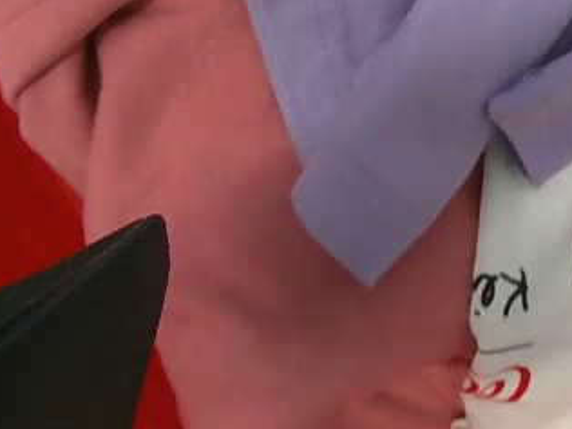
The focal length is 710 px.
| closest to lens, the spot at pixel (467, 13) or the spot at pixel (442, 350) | the spot at pixel (467, 13) |
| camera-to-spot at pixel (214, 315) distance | 18.3 cm |
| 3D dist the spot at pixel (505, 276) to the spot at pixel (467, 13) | 7.4 cm |
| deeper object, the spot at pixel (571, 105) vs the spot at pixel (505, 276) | the spot at pixel (505, 276) |
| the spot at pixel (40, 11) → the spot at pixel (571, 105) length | 13.2 cm |
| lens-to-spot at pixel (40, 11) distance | 18.4 cm |
